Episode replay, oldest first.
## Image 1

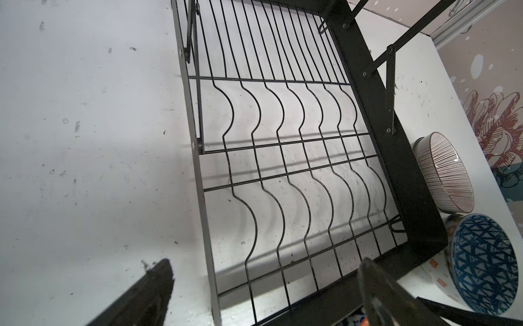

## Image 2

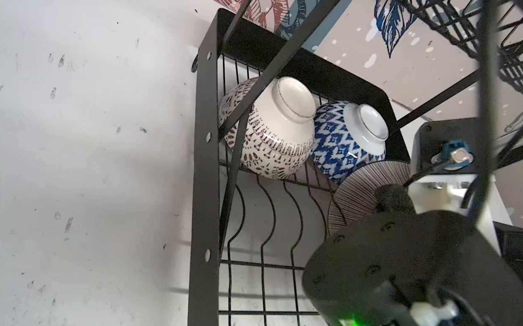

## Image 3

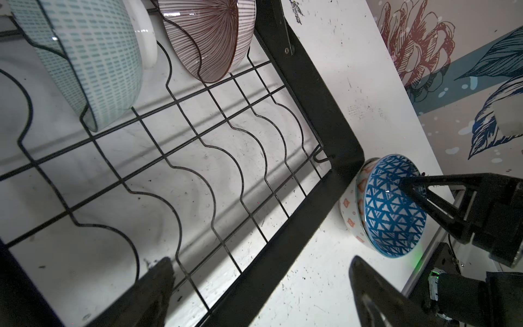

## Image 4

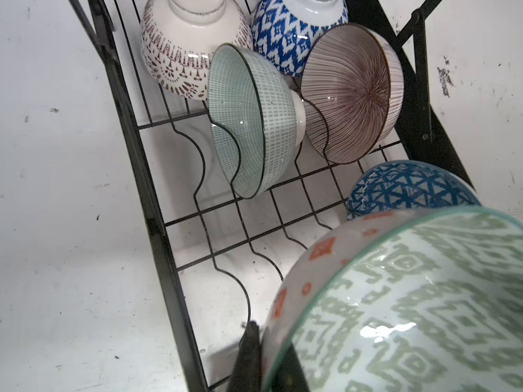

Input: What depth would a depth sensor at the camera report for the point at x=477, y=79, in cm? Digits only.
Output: 36.7
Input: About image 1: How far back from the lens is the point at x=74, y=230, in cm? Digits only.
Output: 17.0
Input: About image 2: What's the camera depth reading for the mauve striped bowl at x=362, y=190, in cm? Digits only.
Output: 35.5
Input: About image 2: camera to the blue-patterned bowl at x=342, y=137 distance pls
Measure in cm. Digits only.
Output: 34.5
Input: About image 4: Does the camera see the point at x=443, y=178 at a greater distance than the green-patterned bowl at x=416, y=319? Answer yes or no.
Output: yes
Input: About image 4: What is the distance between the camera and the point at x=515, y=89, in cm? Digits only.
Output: 37.9
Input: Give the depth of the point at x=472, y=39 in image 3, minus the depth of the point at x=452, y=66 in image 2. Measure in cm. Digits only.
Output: -22.9
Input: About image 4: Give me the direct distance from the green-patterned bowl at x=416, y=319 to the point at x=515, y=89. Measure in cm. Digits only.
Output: 47.2
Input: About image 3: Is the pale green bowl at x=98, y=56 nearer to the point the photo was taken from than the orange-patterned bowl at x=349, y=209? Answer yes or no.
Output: yes
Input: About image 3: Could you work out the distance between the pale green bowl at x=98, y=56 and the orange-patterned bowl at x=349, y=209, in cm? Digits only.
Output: 25.7
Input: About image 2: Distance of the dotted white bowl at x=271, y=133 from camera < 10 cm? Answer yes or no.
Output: no
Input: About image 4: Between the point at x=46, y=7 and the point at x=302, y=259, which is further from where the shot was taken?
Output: point at x=46, y=7
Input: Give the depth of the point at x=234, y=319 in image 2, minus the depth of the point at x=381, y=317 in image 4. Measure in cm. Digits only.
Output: 11.5
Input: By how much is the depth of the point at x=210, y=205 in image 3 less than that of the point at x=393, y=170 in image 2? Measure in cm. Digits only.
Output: 17.0
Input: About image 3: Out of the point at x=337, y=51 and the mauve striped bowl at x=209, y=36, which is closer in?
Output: mauve striped bowl at x=209, y=36
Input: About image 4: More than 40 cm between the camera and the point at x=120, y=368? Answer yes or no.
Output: no
